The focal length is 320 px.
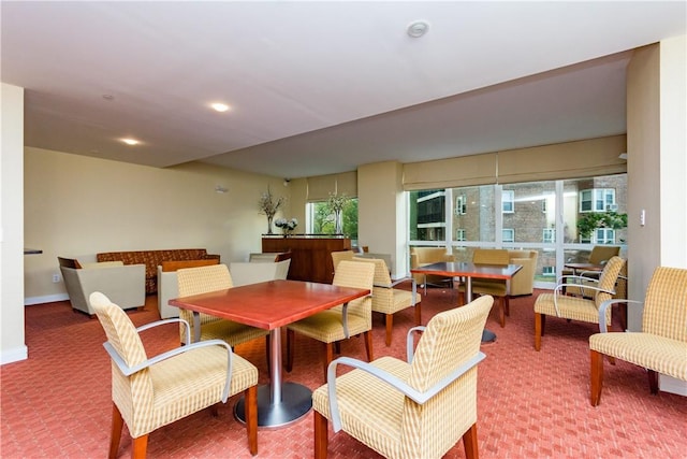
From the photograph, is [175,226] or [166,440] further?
[175,226]

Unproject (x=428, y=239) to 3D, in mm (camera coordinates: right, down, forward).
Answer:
(1931, 219, 7141)

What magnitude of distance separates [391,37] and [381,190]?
4.97m

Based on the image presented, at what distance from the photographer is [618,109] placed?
396 centimetres

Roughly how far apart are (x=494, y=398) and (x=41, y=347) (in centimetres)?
423

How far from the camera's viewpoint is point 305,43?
2.19 metres

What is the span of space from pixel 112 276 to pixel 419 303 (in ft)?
13.4

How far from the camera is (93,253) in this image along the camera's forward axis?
18.6 feet

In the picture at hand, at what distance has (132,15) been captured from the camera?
6.27 feet

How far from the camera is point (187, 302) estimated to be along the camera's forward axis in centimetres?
201

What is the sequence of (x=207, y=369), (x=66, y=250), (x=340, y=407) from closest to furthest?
(x=340, y=407) → (x=207, y=369) → (x=66, y=250)

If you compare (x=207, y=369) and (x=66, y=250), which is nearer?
(x=207, y=369)

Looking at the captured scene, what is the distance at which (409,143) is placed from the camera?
552cm

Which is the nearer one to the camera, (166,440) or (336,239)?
(166,440)

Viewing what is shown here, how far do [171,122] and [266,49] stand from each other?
2132mm

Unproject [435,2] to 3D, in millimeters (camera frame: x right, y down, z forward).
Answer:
(522, -1288, 1794)

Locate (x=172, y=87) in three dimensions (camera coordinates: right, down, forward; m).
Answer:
(-1.56, -1.29, 2.88)

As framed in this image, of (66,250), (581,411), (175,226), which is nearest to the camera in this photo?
(581,411)

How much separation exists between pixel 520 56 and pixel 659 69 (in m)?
0.96

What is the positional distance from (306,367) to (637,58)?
12.5 feet

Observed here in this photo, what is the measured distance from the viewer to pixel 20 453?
1.69m

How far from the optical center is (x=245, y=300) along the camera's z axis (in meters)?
2.06

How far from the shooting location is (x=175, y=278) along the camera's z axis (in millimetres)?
4055
